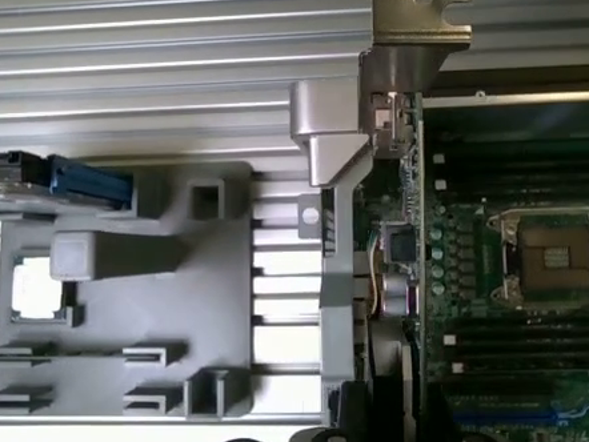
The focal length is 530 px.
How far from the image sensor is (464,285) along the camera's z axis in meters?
0.39

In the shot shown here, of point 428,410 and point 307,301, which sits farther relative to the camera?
point 307,301

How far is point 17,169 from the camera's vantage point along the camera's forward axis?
312 millimetres

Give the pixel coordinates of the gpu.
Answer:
(383, 266)

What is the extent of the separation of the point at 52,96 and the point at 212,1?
16.9cm

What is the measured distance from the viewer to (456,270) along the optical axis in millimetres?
397

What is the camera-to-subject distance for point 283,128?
44.7cm

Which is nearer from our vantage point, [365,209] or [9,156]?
[9,156]

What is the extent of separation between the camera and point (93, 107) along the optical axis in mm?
479

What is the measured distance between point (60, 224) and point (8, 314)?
0.278 feet

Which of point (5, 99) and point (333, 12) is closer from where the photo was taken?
point (333, 12)

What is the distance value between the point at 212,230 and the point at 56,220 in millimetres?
137

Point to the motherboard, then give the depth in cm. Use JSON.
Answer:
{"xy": [560, 308], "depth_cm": 38.1}

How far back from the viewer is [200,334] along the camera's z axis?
0.45 metres

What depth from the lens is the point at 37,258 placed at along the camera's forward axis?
1.499 ft

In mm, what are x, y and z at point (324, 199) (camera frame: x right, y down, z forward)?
(17, -12, 283)

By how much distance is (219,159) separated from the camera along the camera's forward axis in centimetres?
45.7

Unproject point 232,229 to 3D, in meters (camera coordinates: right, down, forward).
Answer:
(-0.051, 0.007, 0.446)

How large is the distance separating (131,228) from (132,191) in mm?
45
